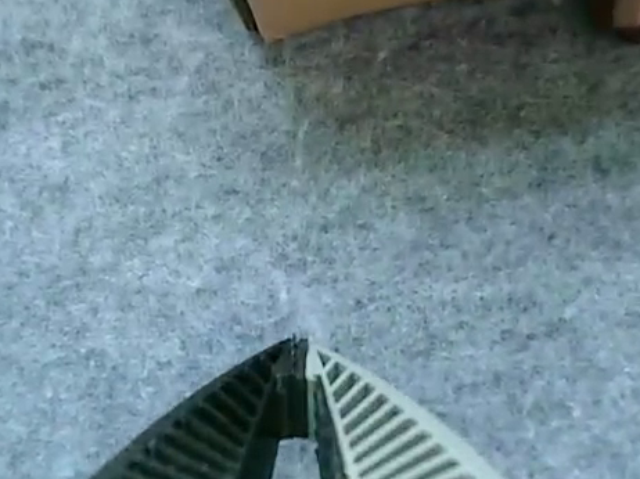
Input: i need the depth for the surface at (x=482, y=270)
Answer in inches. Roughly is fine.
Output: The distance from the camera to the surface at (x=482, y=270) is 5 inches.
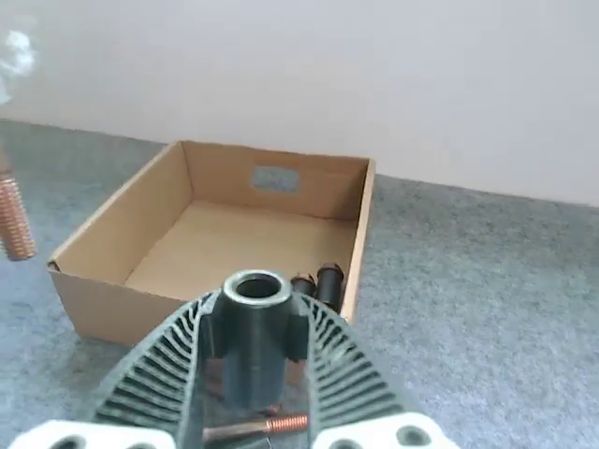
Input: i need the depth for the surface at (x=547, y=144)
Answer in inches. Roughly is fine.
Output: The distance from the camera to the surface at (x=547, y=144) is 16 inches.
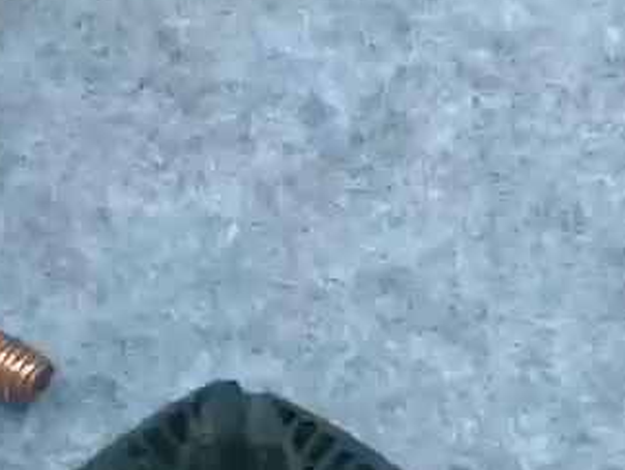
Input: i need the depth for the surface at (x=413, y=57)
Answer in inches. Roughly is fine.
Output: The distance from the camera to the surface at (x=413, y=57) is 6 inches.
